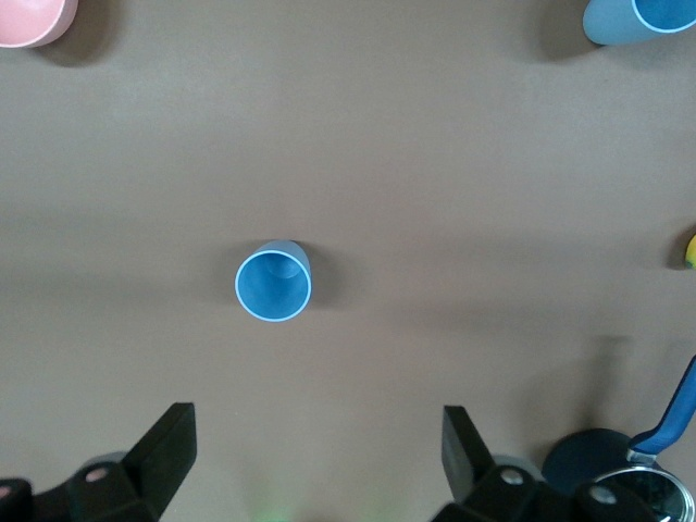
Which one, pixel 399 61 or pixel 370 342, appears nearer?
pixel 399 61

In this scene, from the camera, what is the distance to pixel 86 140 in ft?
1.631

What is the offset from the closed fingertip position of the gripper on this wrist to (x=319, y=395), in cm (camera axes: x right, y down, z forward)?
(-3.4, 12.8, 43.0)

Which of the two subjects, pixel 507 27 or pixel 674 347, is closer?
pixel 507 27

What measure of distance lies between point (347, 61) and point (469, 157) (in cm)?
18.0

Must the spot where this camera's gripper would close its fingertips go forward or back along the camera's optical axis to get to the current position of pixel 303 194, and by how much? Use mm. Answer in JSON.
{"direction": "forward", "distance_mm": 351}

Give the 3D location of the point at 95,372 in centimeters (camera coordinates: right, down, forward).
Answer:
(-35.8, 15.4, 58.3)

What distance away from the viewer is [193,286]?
1.799ft

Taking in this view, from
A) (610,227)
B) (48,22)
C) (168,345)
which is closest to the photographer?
(48,22)

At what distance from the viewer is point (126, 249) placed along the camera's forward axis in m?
0.534

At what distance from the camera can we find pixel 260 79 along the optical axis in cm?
47.9

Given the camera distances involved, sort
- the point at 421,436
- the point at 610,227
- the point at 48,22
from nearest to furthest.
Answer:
the point at 48,22 < the point at 610,227 < the point at 421,436

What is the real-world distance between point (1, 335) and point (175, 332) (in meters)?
0.239

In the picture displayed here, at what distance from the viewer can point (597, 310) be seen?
55.8 cm

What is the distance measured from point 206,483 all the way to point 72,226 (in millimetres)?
419

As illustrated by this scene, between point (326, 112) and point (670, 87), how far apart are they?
398 mm

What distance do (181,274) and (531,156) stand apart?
1.514 ft

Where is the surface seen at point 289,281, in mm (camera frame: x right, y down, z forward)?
(-78, 23, 538)

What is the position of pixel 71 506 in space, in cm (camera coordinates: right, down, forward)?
(-6.4, 5.5, 9.5)

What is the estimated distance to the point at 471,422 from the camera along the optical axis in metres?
0.134

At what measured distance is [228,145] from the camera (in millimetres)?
499

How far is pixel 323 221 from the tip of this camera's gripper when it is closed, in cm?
37.8

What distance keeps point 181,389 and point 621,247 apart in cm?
62.2

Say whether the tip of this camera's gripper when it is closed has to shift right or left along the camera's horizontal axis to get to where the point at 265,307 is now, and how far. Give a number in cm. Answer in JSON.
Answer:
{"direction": "left", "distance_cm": 8.3}

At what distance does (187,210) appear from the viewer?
52.1cm

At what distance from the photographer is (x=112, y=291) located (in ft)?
1.806
